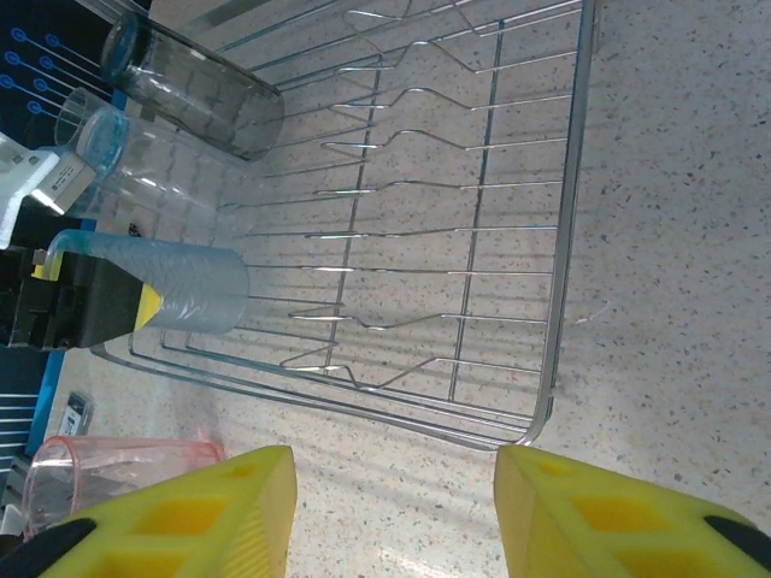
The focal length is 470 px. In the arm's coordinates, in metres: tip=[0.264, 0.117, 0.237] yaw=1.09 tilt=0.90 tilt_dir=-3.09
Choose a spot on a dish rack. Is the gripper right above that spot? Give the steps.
Dish rack: at (566, 241)
Spot straight below the gripper: (601, 440)
Offset right in the image ≈ 0.015 m, after correcting for the viewing angle (in raw pixels, the point is left of the landing spot)
Offset up in the image ≈ 0.083 m
Image right, in the arm's axes = (cos(yaw), sin(yaw)) = (cos(1.09), sin(1.09)) = (0.462, 0.887)
Image up, in the arm's axes = (-sin(yaw), cos(yaw)) = (-0.887, 0.462)
Move = offset right × image right + offset up × image up = 0.015 × (0.462, 0.887) + 0.083 × (-0.887, 0.462) = (-0.067, 0.052) m
New position = tip + move = (0.264, 0.117) + (-0.067, 0.052) = (0.197, 0.169) m
Length of the move = √((-0.067)² + 0.052²) = 0.085 m
Lined up (within 0.02 m)? 0.085 ≥ 0.02, so no
